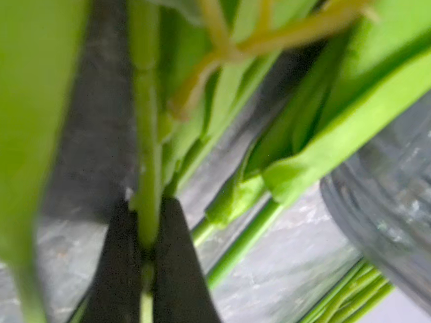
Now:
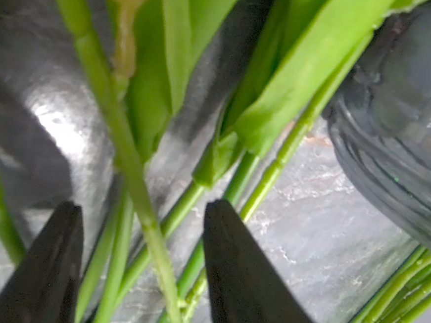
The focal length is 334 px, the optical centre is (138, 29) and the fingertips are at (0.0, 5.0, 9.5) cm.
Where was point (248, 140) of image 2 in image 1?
[275, 188]
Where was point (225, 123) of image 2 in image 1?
[249, 166]
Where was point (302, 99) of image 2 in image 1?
[337, 158]
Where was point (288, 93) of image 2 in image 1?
[326, 151]
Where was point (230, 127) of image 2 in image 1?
[255, 171]
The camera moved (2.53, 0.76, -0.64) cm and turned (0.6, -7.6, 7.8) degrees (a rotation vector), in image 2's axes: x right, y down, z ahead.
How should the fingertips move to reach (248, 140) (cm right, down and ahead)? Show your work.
Same point in image 1: (275, 188)
Lens distortion: small
With the camera's turn undone = (275, 188) rotated by (-0.6, 7.6, -7.8) degrees = (354, 179)
Disparity in x = 354 − 248 = 106 px
Pixels from centre = 354 − 138 = 216 px
Depth = (focal length × move right − pixels from centre × move ahead) ÷ disparity = (334 × 2.53 − 216 × (-0.64)) ÷ 106 = (845.02 − (-138.24)) ÷ 106 = 983.26 ÷ 106 = 9.3 cm
Right of the camera ≈ 3.1 cm
Down from the camera ≈ 2.9 cm
Offset = (right, down, depth) − fingertips = (3.1, 2.9, 9.3) − (0.0, 5.0, 9.5) = (3.1, -2.1, -0.2) cm
Between the fingers? no
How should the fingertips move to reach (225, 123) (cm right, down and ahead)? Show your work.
Same point in image 1: (249, 166)
Lens distortion: small
With the camera's turn undone = (249, 166) rotated by (-0.6, 7.6, -7.8) degrees = (321, 158)
Disparity in x = 321 − 225 = 96 px
Pixels from centre = 321 − 138 = 183 px
Depth = (focal length × move right − pixels from centre × move ahead) ÷ disparity = (334 × 2.53 − 183 × (-0.64)) ÷ 96 = (845.02 − (-117.12)) ÷ 96 = 962.14 ÷ 96 = 10.0 cm
Right of the camera = (x − centre x) × depth ÷ focal length = (225 − 138) × 10.0 ÷ 334 = 2.6 cm
Down from the camera = (y − centre y) × depth ÷ focal length = (123 − 29) × 10.0 ÷ 334 = 2.8 cm
Offset = (right, down, depth) − fingertips = (2.6, 2.8, 10.0) − (0.0, 5.0, 9.5) = (2.6, -2.2, 0.5) cm
Between the fingers? no
